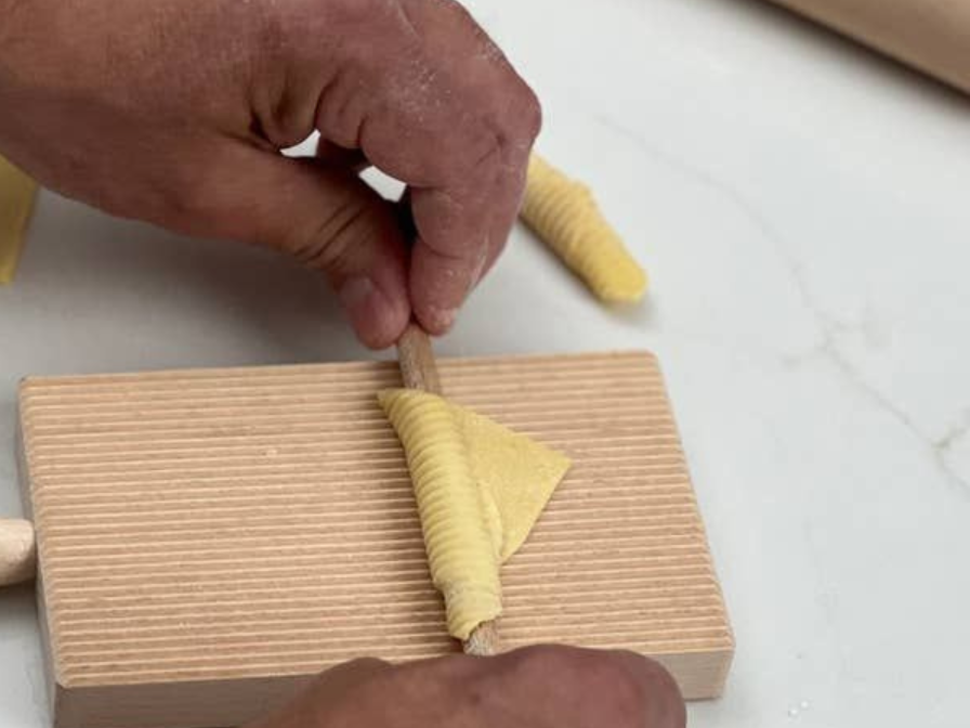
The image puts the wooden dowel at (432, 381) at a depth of 64.2 centimetres.
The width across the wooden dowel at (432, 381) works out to 0.7 centimetres.
